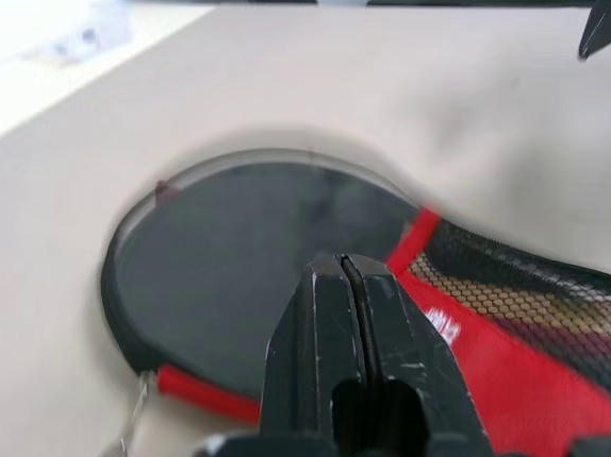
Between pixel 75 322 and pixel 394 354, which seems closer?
pixel 394 354

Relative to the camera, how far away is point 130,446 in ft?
0.559

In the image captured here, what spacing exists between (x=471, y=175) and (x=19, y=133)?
1.379 feet

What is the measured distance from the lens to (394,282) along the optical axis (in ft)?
0.253

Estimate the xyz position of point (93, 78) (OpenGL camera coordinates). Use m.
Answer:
(-0.255, 0.181, -0.500)

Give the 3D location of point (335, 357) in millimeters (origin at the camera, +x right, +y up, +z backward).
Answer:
(4, -19, -62)

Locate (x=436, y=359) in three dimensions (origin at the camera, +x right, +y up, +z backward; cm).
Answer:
(2.0, -2.0, -6.3)

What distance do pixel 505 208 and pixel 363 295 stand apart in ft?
0.721

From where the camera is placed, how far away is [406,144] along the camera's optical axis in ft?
1.048

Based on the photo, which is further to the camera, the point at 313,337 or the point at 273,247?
the point at 273,247

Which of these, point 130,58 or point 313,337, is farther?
point 130,58

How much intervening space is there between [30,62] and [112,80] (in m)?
0.172

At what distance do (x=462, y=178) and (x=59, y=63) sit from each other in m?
0.538

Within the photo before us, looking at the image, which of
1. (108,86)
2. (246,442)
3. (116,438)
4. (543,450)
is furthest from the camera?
(108,86)

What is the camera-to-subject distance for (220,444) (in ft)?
0.158

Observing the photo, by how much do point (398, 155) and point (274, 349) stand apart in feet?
0.860

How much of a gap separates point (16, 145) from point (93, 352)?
0.290 metres

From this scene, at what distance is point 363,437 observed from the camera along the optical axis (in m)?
0.062

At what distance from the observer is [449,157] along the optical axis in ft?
0.992

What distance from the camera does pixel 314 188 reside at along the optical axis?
0.902ft

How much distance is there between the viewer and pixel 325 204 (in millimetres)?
259

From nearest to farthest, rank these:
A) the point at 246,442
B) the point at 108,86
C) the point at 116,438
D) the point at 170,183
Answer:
1. the point at 246,442
2. the point at 116,438
3. the point at 170,183
4. the point at 108,86

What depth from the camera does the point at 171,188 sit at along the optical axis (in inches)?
11.12
